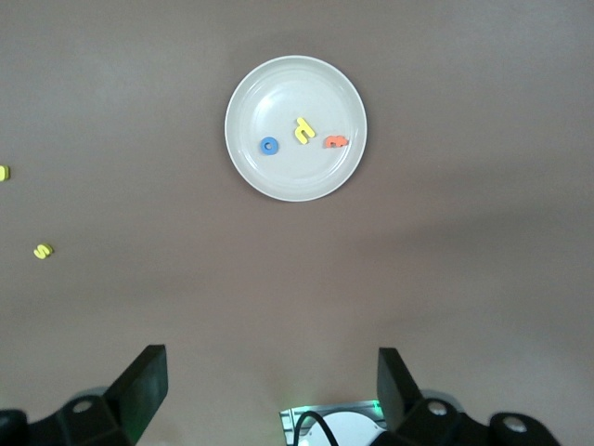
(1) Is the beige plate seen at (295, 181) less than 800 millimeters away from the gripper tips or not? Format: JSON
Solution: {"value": true}
